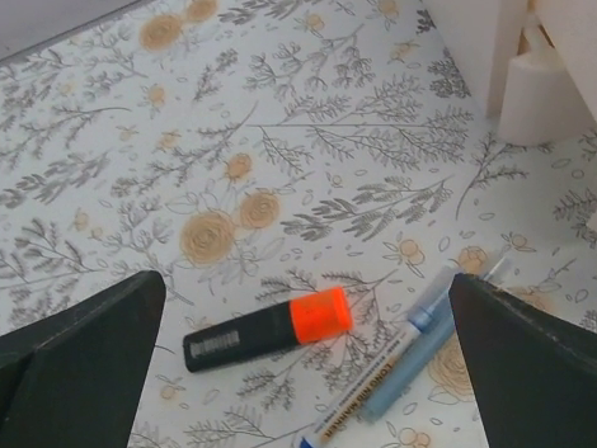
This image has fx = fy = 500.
Can I get the width of the orange-capped marker at <316, 316>, in cm? Somewhere near 2.5 cm.
From this vantage point, how far off is the white pen, in cm? 27.1 cm.
From this vantage point, how far off is the orange-capped marker at <316, 316>, in cm? About 28.9 cm.
Check the length of the orange-capped marker at <316, 316>. I need it in cm. 10.5 cm or so.
